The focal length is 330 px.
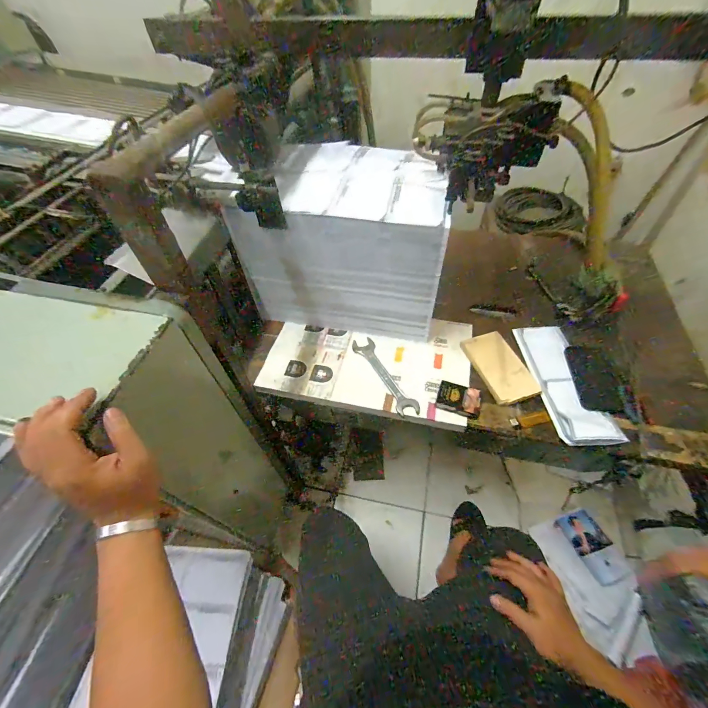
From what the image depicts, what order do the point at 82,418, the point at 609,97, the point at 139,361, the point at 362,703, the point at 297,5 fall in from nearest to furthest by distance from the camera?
the point at 82,418 < the point at 139,361 < the point at 362,703 < the point at 297,5 < the point at 609,97

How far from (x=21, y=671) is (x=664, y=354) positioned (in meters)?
1.481

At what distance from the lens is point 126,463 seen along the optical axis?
0.349 metres

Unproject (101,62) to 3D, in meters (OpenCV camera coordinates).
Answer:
(-0.950, -1.094, 1.240)

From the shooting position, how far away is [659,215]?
3.934 ft

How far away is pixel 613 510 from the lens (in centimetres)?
104.8

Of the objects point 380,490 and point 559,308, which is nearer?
point 559,308

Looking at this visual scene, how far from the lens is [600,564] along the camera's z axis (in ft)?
2.985

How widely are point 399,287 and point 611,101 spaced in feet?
3.772

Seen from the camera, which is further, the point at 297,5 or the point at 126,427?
the point at 297,5

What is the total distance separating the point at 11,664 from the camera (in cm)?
63.5

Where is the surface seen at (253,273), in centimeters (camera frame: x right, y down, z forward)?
(-22.9, -18.3, 75.3)

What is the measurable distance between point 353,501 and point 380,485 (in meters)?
0.104

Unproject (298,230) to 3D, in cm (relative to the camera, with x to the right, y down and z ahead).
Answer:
(-10.9, -24.2, 64.4)

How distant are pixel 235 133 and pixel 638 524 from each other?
1476mm

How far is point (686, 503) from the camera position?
89.8 centimetres

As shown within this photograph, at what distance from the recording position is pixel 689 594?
741 millimetres

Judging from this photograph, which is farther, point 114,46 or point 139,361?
point 114,46

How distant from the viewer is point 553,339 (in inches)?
30.62

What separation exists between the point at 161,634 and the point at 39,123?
1.017m

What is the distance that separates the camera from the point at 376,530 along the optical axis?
1.036m

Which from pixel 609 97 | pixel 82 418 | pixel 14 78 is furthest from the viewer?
pixel 609 97

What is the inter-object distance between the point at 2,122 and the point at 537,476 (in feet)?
5.621
